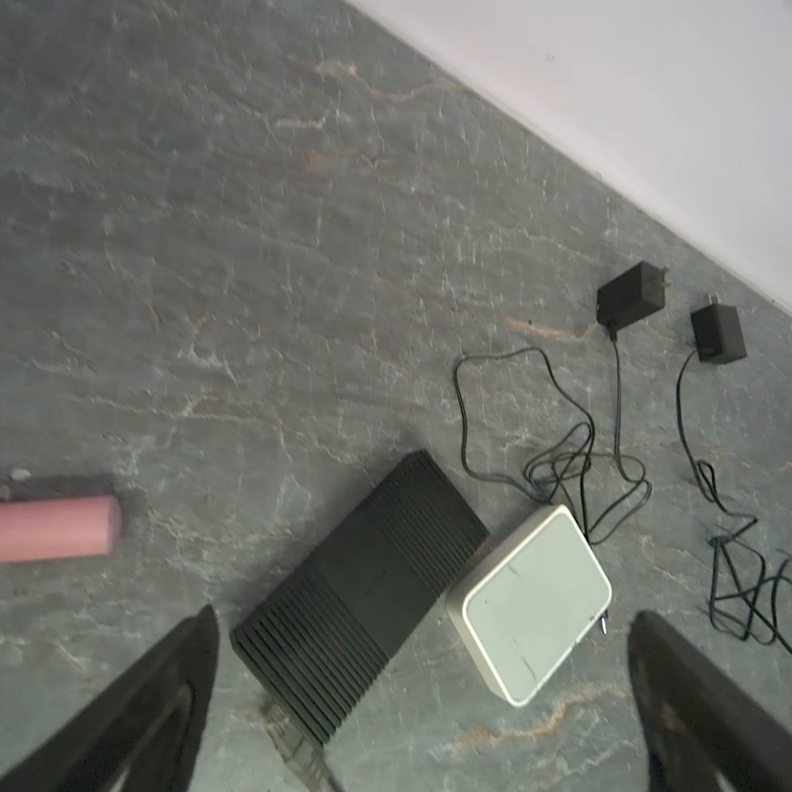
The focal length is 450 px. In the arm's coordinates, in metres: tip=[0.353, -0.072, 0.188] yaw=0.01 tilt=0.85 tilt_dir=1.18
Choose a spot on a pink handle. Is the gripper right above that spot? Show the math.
Pink handle: pixel (43, 529)
Where the gripper would land: (280, 579)
Offset right in the image ≈ -0.106 m
Offset up in the image ≈ 0.024 m
Image right, in the arm's axes = (cos(yaw), sin(yaw)) = (cos(0.01), sin(0.01)) = (1.000, 0.010)
Image up, in the arm's axes = (-sin(yaw), cos(yaw)) = (-0.010, 1.000)
Move = offset right × image right + offset up × image up = -0.106 × (1.000, 0.010) + 0.024 × (-0.010, 1.000) = (-0.106, 0.023) m
Target = tip + move = (0.353, -0.072) + (-0.106, 0.023) = (0.247, -0.049) m
Length of the move = √((-0.106)² + 0.023²) = 0.108 m
Lined up (within 0.02 m)? 0.108 ≥ 0.02, so no
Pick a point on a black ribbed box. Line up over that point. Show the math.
Black ribbed box: pixel (317, 641)
Where the gripper would land: (280, 579)
Offset right in the image ≈ 0.019 m
Offset up in the image ≈ -0.028 m
Image right, in the arm's axes = (cos(yaw), sin(yaw)) = (cos(0.01), sin(0.01)) = (1.000, 0.010)
Image up, in the arm's axes = (-sin(yaw), cos(yaw)) = (-0.010, 1.000)
Move = offset right × image right + offset up × image up = 0.019 × (1.000, 0.010) + (-0.028) × (-0.010, 1.000) = (0.019, -0.028) m
Target = tip + move = (0.353, -0.072) + (0.019, -0.028) = (0.372, -0.100) m
Length of the move = √(0.019² + (-0.028)²) = 0.034 m
Lined up to begin with (within 0.02 m)? 0.034 ≥ 0.02, so no
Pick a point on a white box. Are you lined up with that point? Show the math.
White box: pixel (528, 600)
Where the gripper would land: (280, 579)
Offset right in the image ≈ 0.154 m
Offset up in the image ≈ -0.017 m
Image right, in the arm's axes = (cos(yaw), sin(yaw)) = (cos(0.01), sin(0.01)) = (1.000, 0.010)
Image up, in the arm's axes = (-sin(yaw), cos(yaw)) = (-0.010, 1.000)
Move = offset right × image right + offset up × image up = 0.154 × (1.000, 0.010) + (-0.017) × (-0.010, 1.000) = (0.154, -0.015) m
Target = tip + move = (0.353, -0.072) + (0.154, -0.015) = (0.507, -0.087) m
Length of the move = √(0.154² + (-0.015)²) = 0.155 m
Lined up (within 0.02 m)? 0.155 ≥ 0.02, so no
